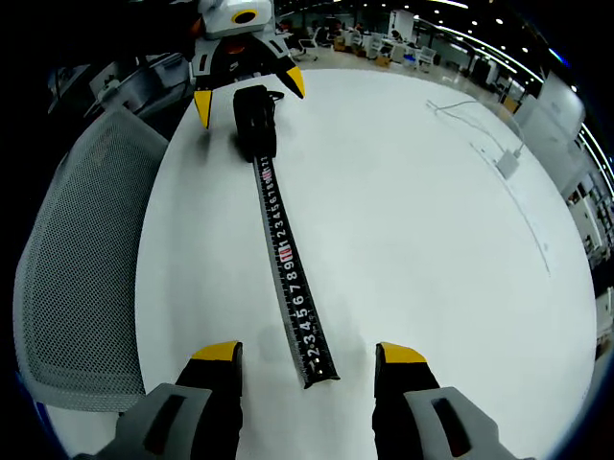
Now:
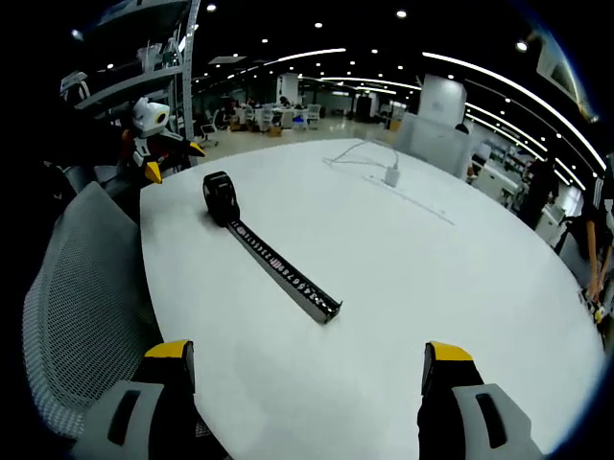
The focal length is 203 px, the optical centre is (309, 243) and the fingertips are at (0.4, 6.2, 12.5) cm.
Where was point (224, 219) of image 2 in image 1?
[252, 152]
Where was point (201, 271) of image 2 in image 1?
[197, 227]
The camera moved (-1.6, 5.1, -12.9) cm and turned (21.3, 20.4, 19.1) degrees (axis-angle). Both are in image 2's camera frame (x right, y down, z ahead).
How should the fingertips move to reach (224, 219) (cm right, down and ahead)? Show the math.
Match in image 1: (252, 152)
Lens distortion: small
Corrected for the turn = (252, 152) rotated by (-21.3, -20.4, -19.1) degrees = (152, 262)
Disparity in x = 152 - 224 = -72 px
Pixels from centre = 152 - 309 = -157 px
Depth = (focal length * move right - pixels from centre * move ahead) / disparity = (203 * (-1.6) - (-157) * (-12.9)) / (-72) = (-324.8 - 2025.3) / (-72) = -2350.1 / (-72) = 32.6 cm
Right of the camera ~ -14.7 cm
Down from the camera ~ -4.1 cm
Offset = (right, down, depth) - fingertips = (-14.7, -4.1, 32.6) - (0.4, 6.2, 12.5) = (-15.1, -10.3, 20.1) cm
Is that point where the fingertips would close? no
